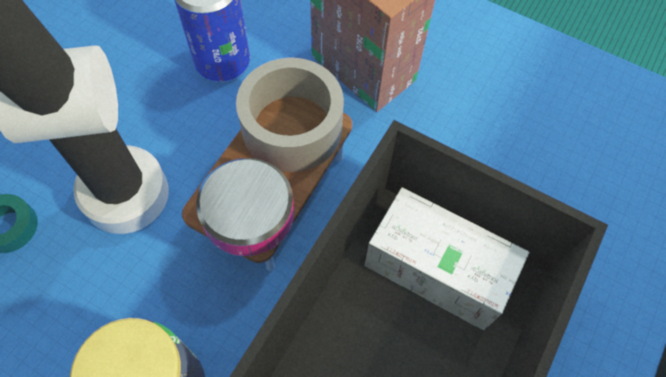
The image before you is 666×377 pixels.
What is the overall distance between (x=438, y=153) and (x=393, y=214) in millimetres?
71

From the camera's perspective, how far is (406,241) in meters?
0.534

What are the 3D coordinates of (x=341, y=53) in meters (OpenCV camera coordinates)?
(0.009, -0.148, 0.649)

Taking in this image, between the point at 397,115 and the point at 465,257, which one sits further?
the point at 397,115

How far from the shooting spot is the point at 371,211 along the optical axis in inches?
24.30

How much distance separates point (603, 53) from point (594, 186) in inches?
7.33

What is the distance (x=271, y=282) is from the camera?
0.585 m

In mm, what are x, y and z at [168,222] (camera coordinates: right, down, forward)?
(-170, 35, 611)

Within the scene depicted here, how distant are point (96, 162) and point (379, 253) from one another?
0.858 feet

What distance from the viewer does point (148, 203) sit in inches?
22.99

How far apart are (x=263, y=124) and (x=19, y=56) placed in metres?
0.264

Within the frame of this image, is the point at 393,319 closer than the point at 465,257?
No

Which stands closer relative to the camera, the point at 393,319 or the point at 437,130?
the point at 393,319

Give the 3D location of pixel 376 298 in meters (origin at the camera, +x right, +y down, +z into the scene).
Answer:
(0.042, 0.108, 0.576)

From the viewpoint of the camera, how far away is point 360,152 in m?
0.652

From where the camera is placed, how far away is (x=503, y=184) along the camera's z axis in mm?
506

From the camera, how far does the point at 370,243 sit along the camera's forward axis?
53.3 cm

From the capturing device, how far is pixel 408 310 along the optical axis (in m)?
0.572

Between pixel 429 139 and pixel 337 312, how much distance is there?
188 millimetres

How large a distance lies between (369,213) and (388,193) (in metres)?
0.032

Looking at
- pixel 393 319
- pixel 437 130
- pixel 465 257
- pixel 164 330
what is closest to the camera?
pixel 164 330

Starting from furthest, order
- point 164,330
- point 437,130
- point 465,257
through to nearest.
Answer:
1. point 437,130
2. point 465,257
3. point 164,330

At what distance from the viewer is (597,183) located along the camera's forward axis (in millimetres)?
640
